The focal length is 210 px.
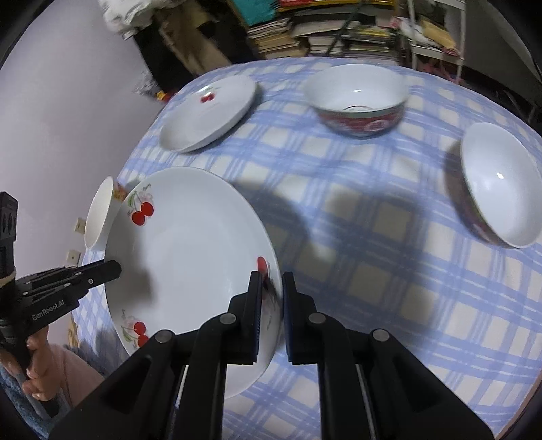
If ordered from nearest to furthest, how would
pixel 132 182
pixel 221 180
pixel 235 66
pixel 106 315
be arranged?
pixel 221 180 → pixel 106 315 → pixel 132 182 → pixel 235 66

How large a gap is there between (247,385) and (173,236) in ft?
0.429

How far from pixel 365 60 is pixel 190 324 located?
0.439 m

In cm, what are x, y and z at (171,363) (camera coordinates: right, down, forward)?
(-3.5, 4.9, 5.5)

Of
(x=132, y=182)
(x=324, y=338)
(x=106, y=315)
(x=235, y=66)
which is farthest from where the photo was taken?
(x=235, y=66)

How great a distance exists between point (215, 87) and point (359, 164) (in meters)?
0.316

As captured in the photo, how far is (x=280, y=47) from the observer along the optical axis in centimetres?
71.4

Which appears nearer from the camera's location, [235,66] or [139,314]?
[139,314]

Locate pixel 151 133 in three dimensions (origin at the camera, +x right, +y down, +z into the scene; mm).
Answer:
(-292, -223, 415)

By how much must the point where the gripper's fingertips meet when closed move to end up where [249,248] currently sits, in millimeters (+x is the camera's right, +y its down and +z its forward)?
(-14, -21, 4)

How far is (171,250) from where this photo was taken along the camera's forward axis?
167mm

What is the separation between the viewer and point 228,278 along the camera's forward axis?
0.146m

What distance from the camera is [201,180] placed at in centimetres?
14.0

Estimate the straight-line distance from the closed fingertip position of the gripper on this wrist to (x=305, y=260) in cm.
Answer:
5.7

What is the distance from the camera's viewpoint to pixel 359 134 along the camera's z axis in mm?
181

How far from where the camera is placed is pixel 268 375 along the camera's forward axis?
157 mm

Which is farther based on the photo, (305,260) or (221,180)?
(305,260)

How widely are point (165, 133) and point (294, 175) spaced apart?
0.843ft

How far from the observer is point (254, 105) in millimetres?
275

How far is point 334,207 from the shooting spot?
0.180 m

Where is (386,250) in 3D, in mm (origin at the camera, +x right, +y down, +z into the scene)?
(96, 22, 155)

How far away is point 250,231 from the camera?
0.419 ft

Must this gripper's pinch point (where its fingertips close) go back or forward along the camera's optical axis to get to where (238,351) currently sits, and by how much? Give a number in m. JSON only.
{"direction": "back", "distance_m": 0.064}

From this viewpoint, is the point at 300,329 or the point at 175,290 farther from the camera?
the point at 175,290

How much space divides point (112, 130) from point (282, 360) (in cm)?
129.8

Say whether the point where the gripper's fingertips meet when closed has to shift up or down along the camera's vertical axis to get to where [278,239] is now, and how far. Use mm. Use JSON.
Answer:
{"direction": "up", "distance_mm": 23}

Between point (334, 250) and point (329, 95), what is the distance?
18.1 centimetres
